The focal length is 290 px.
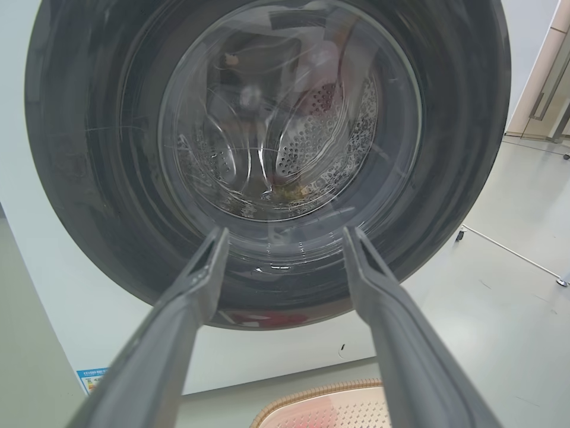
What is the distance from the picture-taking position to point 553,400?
62.7 centimetres

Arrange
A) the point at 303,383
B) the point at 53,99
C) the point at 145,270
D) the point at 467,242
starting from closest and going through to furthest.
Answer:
the point at 53,99 < the point at 145,270 < the point at 303,383 < the point at 467,242

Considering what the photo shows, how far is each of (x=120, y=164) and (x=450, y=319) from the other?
3.006 feet

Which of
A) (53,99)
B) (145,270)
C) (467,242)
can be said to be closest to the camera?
(53,99)

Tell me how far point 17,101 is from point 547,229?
2.011 meters

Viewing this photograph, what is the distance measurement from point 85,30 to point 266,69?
155mm

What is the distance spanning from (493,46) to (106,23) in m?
0.348

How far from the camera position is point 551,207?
1.719m

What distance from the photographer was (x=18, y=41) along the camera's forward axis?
0.222 m

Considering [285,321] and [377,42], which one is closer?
[377,42]

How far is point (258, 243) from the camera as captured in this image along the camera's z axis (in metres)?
0.383

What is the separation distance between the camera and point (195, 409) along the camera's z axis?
1.623 ft

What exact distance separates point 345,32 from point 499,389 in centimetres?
82.1

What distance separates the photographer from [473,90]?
312 mm

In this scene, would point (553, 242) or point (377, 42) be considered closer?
point (377, 42)

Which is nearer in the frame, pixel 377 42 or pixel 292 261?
pixel 377 42

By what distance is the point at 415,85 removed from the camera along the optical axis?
1.031 feet

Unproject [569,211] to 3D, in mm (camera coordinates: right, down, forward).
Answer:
(1748, -15, 1707)

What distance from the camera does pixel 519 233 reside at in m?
1.363

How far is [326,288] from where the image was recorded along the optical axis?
400mm

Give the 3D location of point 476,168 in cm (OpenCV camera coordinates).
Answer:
(24.7, -5.9, 37.0)

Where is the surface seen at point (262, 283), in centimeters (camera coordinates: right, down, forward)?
(-2.9, 9.3, 37.9)

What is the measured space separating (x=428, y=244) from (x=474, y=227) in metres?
1.168
